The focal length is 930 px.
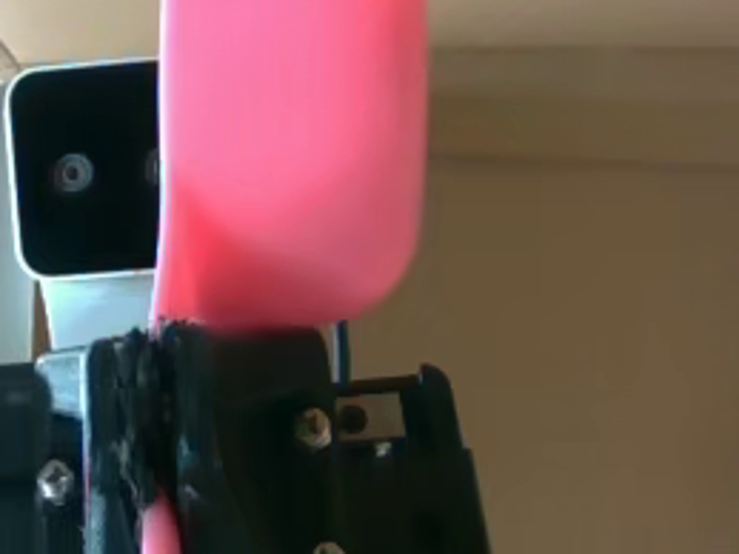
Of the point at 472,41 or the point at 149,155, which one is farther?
the point at 472,41

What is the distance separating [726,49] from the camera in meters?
0.959

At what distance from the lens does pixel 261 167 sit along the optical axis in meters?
0.116

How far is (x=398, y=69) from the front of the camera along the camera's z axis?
4.80 inches

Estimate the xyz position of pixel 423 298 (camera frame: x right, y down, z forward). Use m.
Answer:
(0.047, 0.021, 0.924)

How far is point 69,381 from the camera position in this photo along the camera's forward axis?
0.144 meters

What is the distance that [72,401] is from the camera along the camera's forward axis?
144 mm

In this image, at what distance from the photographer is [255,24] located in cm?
11.8

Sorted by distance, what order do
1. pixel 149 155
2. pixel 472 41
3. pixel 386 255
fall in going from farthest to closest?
pixel 472 41 > pixel 149 155 > pixel 386 255

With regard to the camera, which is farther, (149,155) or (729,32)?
(729,32)

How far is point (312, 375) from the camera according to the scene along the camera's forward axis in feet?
0.448

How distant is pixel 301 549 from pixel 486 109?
839 millimetres

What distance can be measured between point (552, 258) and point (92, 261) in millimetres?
796

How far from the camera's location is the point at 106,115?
174 millimetres

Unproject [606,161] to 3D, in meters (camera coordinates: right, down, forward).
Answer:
(0.216, -0.109, 0.949)

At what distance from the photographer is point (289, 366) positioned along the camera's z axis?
0.426 ft

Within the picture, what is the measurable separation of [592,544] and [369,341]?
0.278 m

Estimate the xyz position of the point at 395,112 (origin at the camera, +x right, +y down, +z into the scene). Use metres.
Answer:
(0.003, -0.021, 0.121)

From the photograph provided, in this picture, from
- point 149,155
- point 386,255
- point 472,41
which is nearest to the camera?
point 386,255

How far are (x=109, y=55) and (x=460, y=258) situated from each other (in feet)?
1.323

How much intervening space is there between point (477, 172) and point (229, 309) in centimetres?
83.3

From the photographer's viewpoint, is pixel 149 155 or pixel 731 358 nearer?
pixel 149 155

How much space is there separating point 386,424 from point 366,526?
19 millimetres
